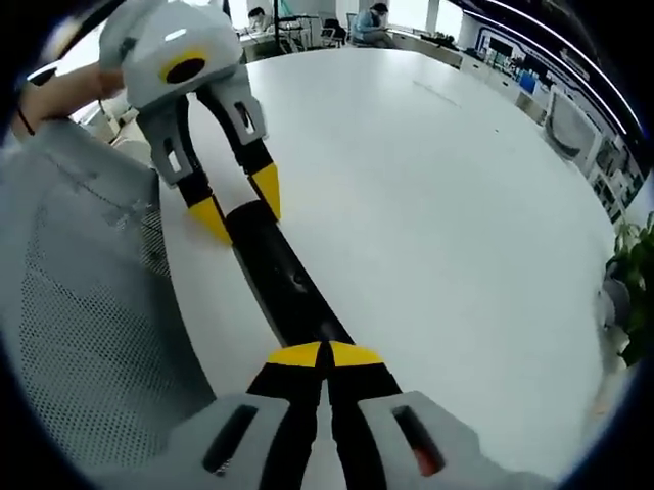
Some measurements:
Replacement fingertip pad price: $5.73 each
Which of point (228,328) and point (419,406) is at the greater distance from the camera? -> point (228,328)
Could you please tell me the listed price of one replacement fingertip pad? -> $5.73 each
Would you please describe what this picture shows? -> A fisheye view of an office shows two grippers with yellow tips at a large white table, with a long black object between them and people seated in the background.
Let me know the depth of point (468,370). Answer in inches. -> 4.8
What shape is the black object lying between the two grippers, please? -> It is long, narrow and roughly rectangular.
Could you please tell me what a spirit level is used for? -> A spirit level is used to check whether a surface is perfectly horizontal or vertical.
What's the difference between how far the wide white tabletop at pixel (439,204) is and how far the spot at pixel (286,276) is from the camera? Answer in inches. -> 1.7
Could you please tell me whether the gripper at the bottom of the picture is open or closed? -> The tips of the gripper at the bottom are together, so it looks closed.
